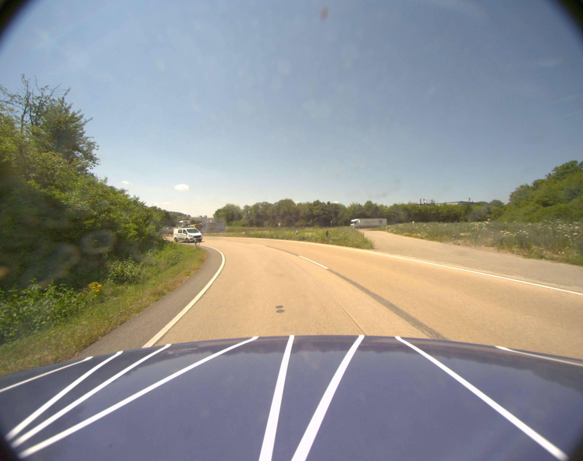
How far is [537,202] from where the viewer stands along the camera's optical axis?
38565mm

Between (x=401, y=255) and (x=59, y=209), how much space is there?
14.8 m

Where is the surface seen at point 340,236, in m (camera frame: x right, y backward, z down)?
(4.86, -20.35, 0.62)

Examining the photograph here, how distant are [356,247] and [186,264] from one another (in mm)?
10136

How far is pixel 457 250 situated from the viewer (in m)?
12.1

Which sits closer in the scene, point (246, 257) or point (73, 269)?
point (73, 269)

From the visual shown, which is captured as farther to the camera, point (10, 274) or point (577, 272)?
point (577, 272)

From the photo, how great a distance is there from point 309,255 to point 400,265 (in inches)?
212

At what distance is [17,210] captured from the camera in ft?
20.6

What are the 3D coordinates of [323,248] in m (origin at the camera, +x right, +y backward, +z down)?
(2.38, -15.47, 1.36)

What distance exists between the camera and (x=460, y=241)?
15.8m

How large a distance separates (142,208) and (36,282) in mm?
11219

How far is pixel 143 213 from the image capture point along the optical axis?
13.4 meters

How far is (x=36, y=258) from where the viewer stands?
647 centimetres

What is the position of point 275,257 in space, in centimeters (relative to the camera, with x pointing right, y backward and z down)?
(-93, -1217, 157)

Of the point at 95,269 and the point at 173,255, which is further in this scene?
the point at 173,255

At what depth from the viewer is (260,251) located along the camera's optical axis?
15.4 m

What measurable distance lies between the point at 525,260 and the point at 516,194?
2835 inches

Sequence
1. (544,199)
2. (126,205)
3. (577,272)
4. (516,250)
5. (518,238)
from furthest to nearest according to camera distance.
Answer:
(544,199)
(126,205)
(518,238)
(516,250)
(577,272)

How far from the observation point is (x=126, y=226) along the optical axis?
11.6 meters

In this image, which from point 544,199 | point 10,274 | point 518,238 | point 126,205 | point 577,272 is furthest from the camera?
point 544,199

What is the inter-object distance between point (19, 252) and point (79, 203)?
3548 millimetres

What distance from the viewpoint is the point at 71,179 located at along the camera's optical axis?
1317cm
